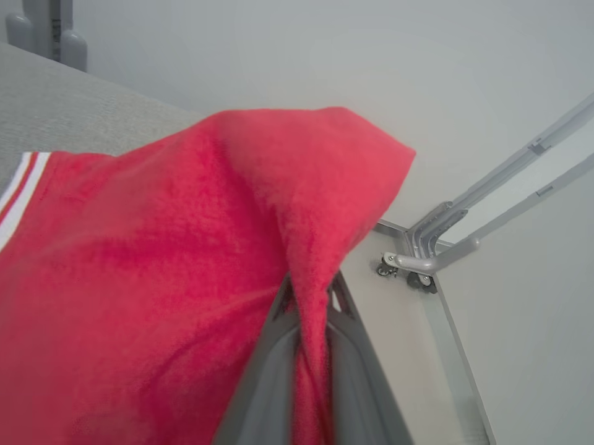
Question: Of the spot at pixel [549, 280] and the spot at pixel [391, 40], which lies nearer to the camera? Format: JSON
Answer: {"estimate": "spot at pixel [549, 280]"}

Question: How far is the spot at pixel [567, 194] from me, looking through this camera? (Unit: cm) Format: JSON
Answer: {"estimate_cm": 46.8}

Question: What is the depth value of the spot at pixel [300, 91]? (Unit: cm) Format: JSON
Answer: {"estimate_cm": 59.6}

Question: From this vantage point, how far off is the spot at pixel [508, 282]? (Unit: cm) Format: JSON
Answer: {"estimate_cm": 48.6}

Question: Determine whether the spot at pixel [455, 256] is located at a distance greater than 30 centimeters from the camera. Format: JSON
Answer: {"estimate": true}

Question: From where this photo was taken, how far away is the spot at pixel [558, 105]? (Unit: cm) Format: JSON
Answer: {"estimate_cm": 54.4}

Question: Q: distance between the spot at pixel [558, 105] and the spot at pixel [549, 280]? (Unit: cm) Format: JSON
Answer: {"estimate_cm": 33.7}

